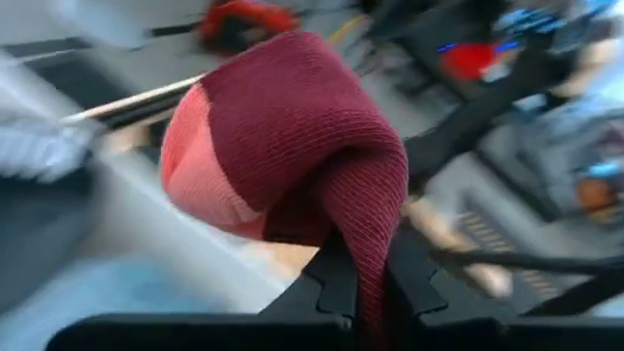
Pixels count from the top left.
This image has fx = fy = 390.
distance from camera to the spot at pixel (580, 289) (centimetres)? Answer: 64.9 centimeters
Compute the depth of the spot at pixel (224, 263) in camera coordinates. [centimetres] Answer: 25.3 centimeters
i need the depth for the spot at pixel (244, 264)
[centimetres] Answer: 25.3 centimeters
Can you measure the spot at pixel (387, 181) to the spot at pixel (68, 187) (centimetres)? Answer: 21.3 centimeters
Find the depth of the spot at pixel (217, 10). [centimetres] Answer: 210.7 centimeters
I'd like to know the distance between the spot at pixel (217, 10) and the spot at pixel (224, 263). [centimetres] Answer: 213.6 centimeters
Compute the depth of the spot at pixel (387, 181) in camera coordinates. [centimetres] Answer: 9.1 centimeters
